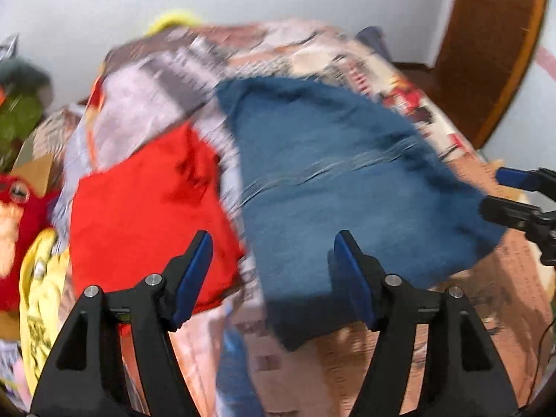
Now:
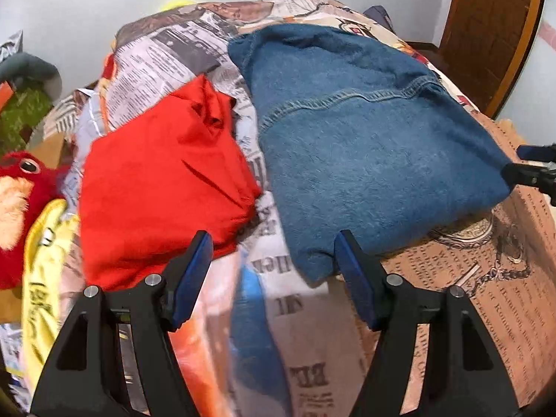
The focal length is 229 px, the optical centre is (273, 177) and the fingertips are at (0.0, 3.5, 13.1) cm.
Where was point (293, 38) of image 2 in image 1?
[279, 91]
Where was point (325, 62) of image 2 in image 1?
[310, 120]
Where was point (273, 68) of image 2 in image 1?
[257, 126]
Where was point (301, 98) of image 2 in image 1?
[281, 168]
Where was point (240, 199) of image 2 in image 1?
[223, 263]
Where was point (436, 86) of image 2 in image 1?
[418, 150]
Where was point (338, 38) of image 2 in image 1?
[324, 93]
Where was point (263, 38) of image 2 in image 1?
[248, 87]
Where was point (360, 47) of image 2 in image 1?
[346, 104]
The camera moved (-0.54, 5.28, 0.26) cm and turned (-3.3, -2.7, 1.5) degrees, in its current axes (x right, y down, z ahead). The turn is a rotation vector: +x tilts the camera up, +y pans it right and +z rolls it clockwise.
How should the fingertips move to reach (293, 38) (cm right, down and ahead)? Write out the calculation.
Match in image 1: (279, 91)
Lens distortion: too large to triangulate
Depth by eye ≈ 23.5 cm
Right of the camera ≈ 2.3 cm
Down from the camera ≈ -16.5 cm
Offset = (right, down, depth) - fingertips = (2.3, -16.5, 23.5) - (0.0, 3.5, 13.1) = (2.3, -20.0, 10.4) cm
If I closed now, would that point be between the fingertips? no
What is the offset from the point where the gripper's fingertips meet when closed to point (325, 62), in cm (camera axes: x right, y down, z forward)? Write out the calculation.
Match in image 1: (310, 120)
Lens distortion: too large to triangulate
Depth by eye ≈ 22.3 cm
Right of the camera ≈ 5.6 cm
Down from the camera ≈ -12.5 cm
Offset = (right, down, depth) - fingertips = (5.6, -12.5, 22.3) - (0.0, 3.5, 13.1) = (5.6, -16.0, 9.2) cm
If I closed now, would that point be between the fingertips? no
